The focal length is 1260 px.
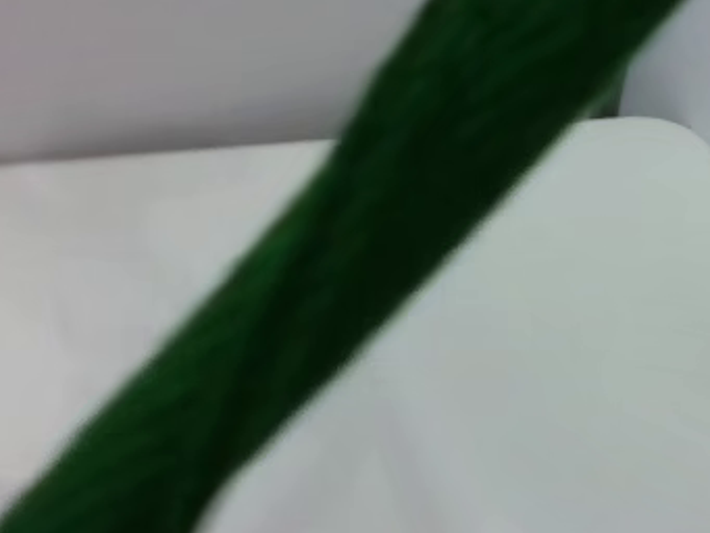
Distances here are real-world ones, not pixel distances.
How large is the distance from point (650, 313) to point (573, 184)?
106mm

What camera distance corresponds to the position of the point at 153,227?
0.549 meters

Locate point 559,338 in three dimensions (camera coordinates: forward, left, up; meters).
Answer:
(0.498, -0.081, -0.029)

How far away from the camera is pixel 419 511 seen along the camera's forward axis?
16.26 inches

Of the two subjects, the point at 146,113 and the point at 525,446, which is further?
the point at 146,113

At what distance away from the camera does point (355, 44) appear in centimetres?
62.7

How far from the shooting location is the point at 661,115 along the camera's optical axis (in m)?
0.682

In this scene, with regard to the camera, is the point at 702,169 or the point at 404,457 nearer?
the point at 404,457

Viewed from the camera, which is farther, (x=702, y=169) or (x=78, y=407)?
(x=702, y=169)

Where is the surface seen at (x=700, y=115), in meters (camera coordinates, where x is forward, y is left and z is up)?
(0.649, -0.179, 0.078)

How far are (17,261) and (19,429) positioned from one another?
105 millimetres

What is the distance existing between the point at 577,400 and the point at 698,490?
5.7 cm

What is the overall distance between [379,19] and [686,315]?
217mm

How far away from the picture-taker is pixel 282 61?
0.619 metres

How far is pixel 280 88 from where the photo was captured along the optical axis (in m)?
0.627

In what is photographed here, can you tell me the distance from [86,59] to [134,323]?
15.6 cm

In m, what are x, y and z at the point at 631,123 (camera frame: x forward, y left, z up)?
(0.659, -0.146, 0.075)

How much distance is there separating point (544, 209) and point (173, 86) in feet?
0.613

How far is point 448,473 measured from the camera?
42.8 cm

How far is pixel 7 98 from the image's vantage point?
23.05 inches

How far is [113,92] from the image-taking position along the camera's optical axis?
1.967 feet
